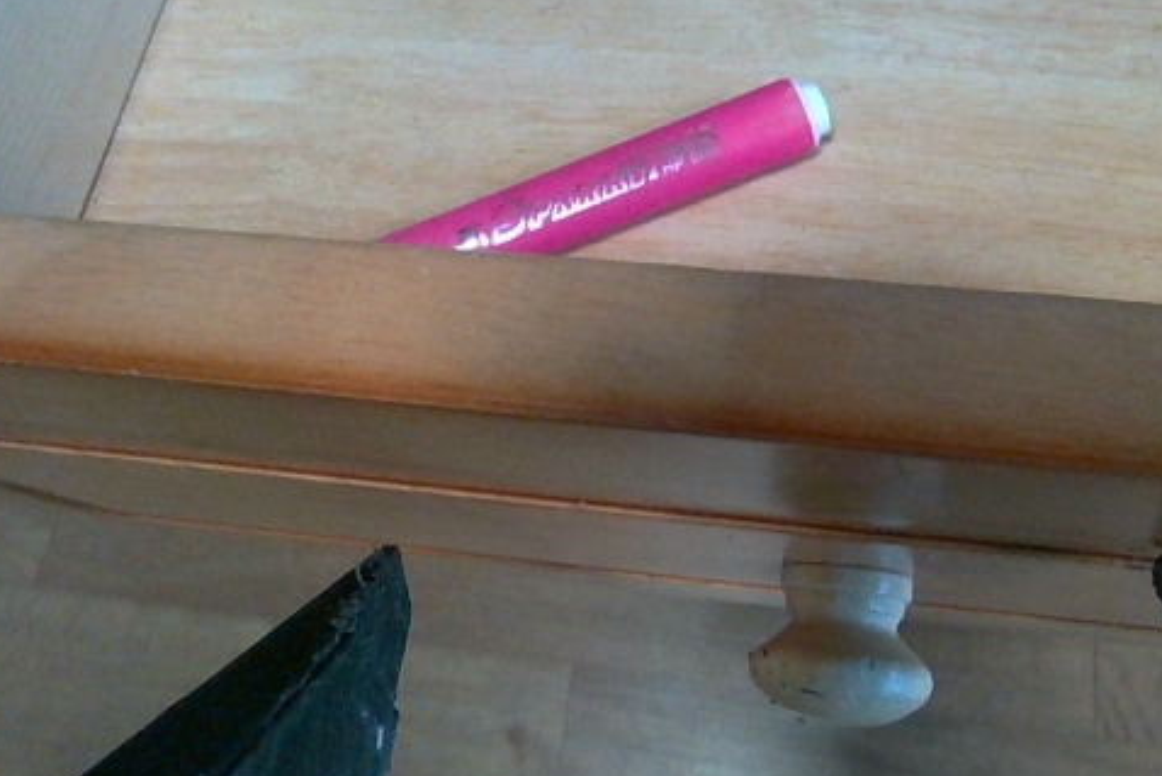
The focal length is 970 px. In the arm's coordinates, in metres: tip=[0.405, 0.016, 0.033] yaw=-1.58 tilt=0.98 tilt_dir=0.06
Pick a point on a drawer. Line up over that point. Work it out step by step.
Drawer: pixel (657, 353)
Where the gripper would land: (782, 569)
Gap right in the picture: about -0.009 m
Gap up in the picture: about 0.010 m
Picture right, in the arm's axes = (cos(yaw), sin(yaw)) = (cos(-1.58), sin(-1.58)) = (-0.009, -1.000)
Picture up, in the arm's axes = (-sin(yaw), cos(yaw)) = (1.000, -0.009)
Move = gap right * picture right + gap up * picture up = -0.009 * (-0.009, -1.000) + 0.010 * (1.000, -0.009) = (0.010, 0.009) m
Goal = tip + move = (0.405, 0.016) + (0.010, 0.009) = (0.415, 0.025) m
Length of the move = sqrt(0.010^2 + 0.009^2) = 0.013 m
Lined up to begin with (within 0.02 m)? 0.013 < 0.02, so yes
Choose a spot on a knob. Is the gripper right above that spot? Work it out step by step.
Knob: pixel (839, 648)
Where the gripper would land: (782, 569)
Gap right in the picture: about 0.006 m
Gap up in the picture: about -0.004 m
Picture right, in the arm's axes = (cos(yaw), sin(yaw)) = (cos(-1.58), sin(-1.58)) = (-0.009, -1.000)
Picture up, in the arm's axes = (-sin(yaw), cos(yaw)) = (1.000, -0.009)
Move = gap right * picture right + gap up * picture up = 0.006 * (-0.009, -1.000) + (-0.004) * (1.000, -0.009) = (-0.004, -0.006) m
Goal = tip + move = (0.405, 0.016) + (-0.004, -0.006) = (0.401, 0.010) m
Length of the move = sqrt((-0.004)^2 + (-0.006)^2) = 0.007 m
Lined up (within 0.02 m)? 0.007 < 0.02, so yes
